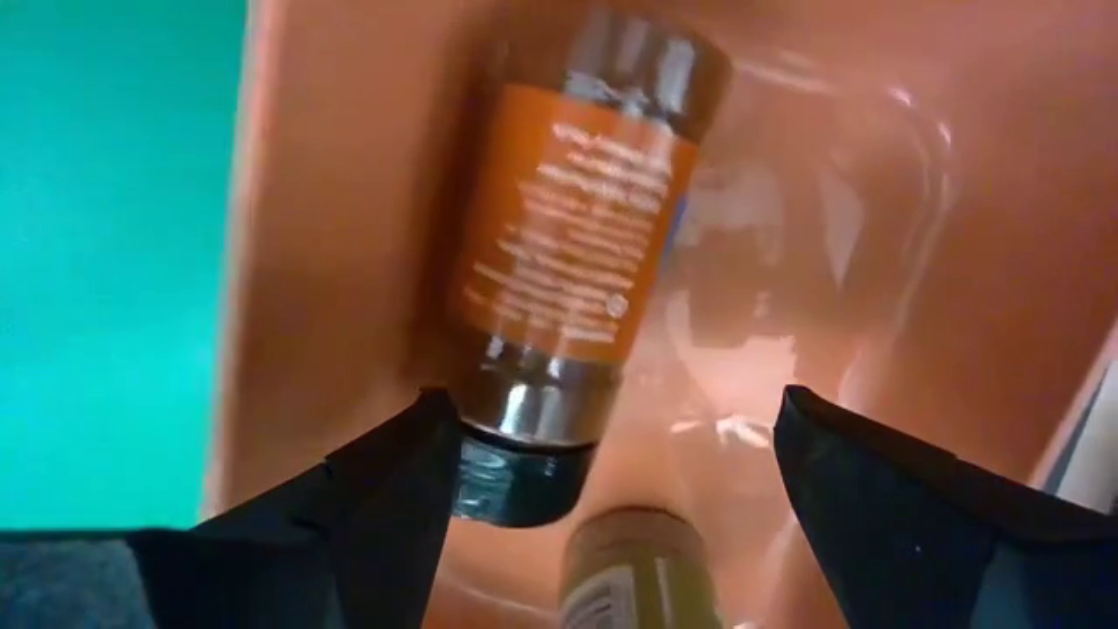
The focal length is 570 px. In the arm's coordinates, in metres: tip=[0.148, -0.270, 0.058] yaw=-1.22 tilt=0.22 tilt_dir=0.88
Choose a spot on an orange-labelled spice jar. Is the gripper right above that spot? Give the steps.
Orange-labelled spice jar: pixel (568, 262)
Spot straight below the gripper: (617, 401)
Offset right in the image ≈ -0.010 m
Offset up in the image ≈ 0.029 m
Image right, in the arm's axes = (cos(yaw), sin(yaw)) = (cos(-1.22), sin(-1.22)) = (0.344, -0.939)
Image up, in the arm's axes = (-sin(yaw), cos(yaw)) = (0.939, 0.344)
Move = offset right × image right + offset up × image up = -0.010 × (0.344, -0.939) + 0.029 × (0.939, 0.344) = (0.024, 0.019) m
Target = tip + move = (0.148, -0.270) + (0.024, 0.019) = (0.172, -0.251) m
Distance to move = √(0.024² + 0.019²) = 0.031 m
Lined up (within 0.02 m)? 0.031 ≥ 0.02, so no
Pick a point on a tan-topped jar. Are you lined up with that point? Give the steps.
Tan-topped jar: pixel (633, 568)
Spot straight below the gripper: (617, 401)
Offset right in the image ≈ 0.004 m
Offset up in the image ≈ -0.050 m
Image right, in the arm's axes = (cos(yaw), sin(yaw)) = (cos(-1.22), sin(-1.22)) = (0.344, -0.939)
Image up, in the arm's axes = (-sin(yaw), cos(yaw)) = (0.939, 0.344)
Move = offset right × image right + offset up × image up = 0.004 × (0.344, -0.939) + (-0.050) × (0.939, 0.344) = (-0.046, -0.021) m
Target = tip + move = (0.148, -0.270) + (-0.046, -0.021) = (0.102, -0.291) m
Distance to move = √((-0.046)² + (-0.021)²) = 0.051 m
Lined up (within 0.02 m)? 0.051 ≥ 0.02, so no
